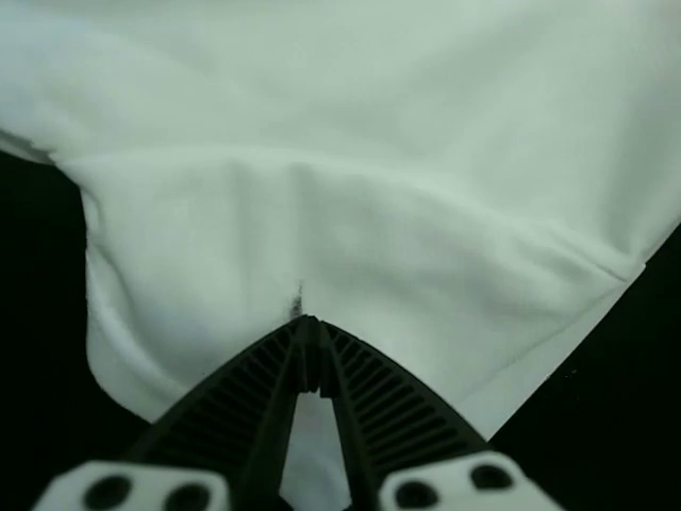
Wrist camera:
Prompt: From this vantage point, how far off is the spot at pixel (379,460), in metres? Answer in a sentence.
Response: Measured from the camera, the spot at pixel (379,460) is 0.090 m away.

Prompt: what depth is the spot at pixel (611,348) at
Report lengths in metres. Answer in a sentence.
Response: The spot at pixel (611,348) is at a depth of 0.153 m.

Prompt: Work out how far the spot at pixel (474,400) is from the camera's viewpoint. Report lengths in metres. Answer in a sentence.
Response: The spot at pixel (474,400) lies at roughly 0.160 m from the camera.

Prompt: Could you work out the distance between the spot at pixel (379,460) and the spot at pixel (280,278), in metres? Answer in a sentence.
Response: The spot at pixel (379,460) and the spot at pixel (280,278) are 0.074 m apart.

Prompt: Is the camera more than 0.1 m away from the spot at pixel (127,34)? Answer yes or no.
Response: yes

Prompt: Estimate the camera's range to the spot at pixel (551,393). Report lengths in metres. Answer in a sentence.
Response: Looking through the camera, the spot at pixel (551,393) is about 0.156 m away.

